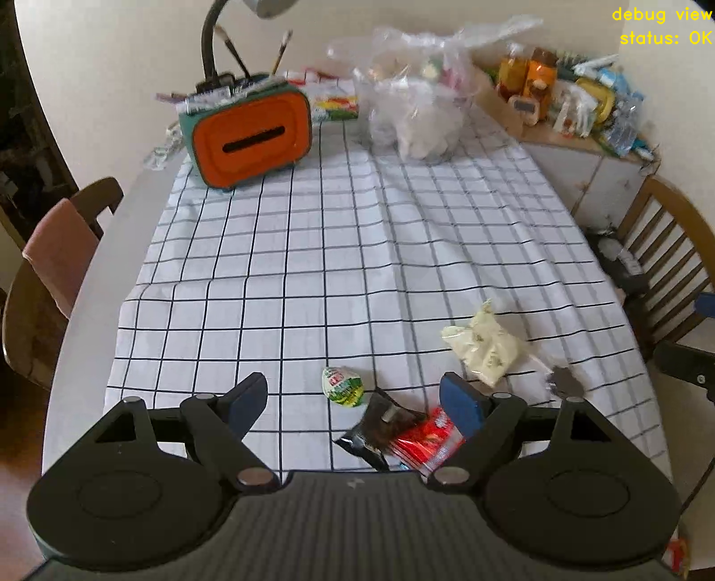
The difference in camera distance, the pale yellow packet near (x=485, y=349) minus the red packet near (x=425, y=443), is 5.3 centimetres.
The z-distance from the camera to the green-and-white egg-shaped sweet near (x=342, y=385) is 30.4 centimetres.
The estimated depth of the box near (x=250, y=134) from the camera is 42.9 centimetres.
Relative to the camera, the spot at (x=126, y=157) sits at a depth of 77.5 centimetres.
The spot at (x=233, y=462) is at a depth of 6.4 centimetres.
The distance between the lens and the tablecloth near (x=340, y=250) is 41.9 centimetres.
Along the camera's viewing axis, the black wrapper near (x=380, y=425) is 27.0 centimetres out.
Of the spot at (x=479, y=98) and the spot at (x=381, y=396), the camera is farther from the spot at (x=479, y=98).
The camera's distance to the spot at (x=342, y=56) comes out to 41.8 centimetres.
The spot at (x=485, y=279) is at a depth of 39.8 centimetres.
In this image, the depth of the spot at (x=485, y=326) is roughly 31.4 centimetres.
